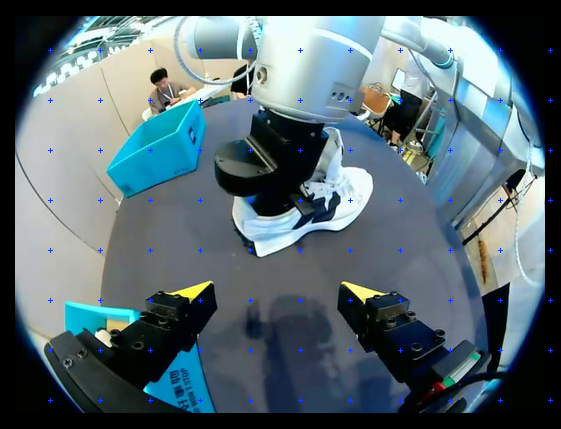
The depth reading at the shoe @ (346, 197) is twenty-eight centimetres.
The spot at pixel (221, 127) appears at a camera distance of sixty-two centimetres.
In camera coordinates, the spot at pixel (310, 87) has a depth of ten centimetres.
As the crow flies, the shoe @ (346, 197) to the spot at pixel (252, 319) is twenty-six centimetres.
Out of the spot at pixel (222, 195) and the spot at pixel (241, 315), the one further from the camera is the spot at pixel (222, 195).
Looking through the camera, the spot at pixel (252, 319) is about twenty-four centimetres away.
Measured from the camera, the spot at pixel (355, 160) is forty-four centimetres away.
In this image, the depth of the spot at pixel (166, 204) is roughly forty centimetres.
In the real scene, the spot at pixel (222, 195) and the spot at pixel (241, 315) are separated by twenty-seven centimetres, point to point.
